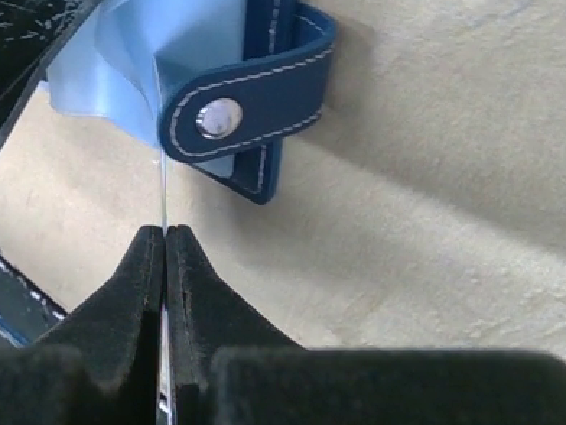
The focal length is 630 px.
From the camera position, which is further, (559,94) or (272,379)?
(559,94)

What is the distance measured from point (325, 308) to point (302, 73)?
85mm

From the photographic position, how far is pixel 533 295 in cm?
15.2

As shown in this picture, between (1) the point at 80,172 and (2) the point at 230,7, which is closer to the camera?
(2) the point at 230,7

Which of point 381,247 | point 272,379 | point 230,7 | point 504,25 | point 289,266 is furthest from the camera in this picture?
point 289,266

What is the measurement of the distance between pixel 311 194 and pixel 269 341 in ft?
0.315

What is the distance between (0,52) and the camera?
0.151 m

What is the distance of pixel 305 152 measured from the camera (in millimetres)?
169

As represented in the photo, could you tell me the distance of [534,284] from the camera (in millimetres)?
150

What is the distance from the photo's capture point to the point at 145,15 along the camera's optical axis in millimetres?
160

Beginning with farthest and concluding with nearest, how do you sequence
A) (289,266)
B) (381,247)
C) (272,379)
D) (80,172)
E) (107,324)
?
(80,172) → (289,266) → (381,247) → (107,324) → (272,379)

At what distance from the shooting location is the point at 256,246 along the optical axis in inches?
7.92

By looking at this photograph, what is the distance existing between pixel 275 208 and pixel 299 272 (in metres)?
0.022

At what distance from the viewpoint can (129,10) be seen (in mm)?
162

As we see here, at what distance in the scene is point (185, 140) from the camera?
0.418ft

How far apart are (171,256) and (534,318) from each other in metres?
0.086

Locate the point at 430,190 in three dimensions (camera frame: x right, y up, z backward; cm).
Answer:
(3.3, 0.5, -15.2)

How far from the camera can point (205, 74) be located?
0.121 meters

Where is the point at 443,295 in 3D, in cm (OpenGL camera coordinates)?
(3.9, -2.0, -16.7)

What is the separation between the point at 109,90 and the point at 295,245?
0.073 meters

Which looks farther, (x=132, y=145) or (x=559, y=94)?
(x=132, y=145)

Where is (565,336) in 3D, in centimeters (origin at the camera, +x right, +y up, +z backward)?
(6.1, -2.7, -15.2)

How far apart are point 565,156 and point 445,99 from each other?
2.5cm
